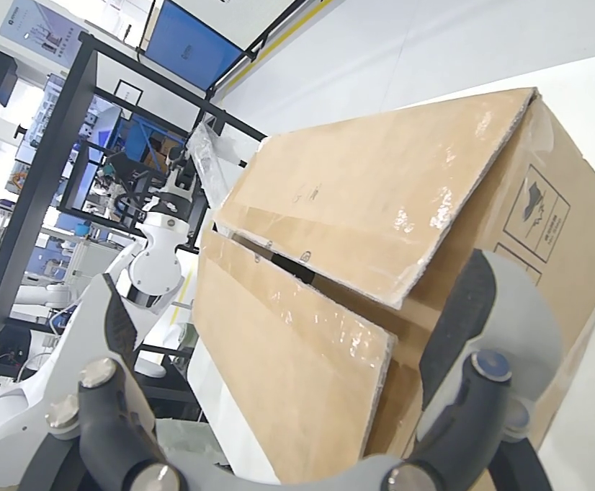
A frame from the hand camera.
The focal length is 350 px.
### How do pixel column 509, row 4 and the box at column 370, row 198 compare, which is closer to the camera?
The box at column 370, row 198

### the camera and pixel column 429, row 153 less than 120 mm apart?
No

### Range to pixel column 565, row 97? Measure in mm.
Roughly 294 mm

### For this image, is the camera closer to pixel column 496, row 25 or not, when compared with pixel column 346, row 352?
No

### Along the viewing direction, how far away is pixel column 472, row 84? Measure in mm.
Roughly 1231 mm

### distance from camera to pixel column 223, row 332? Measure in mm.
Roughly 319 mm

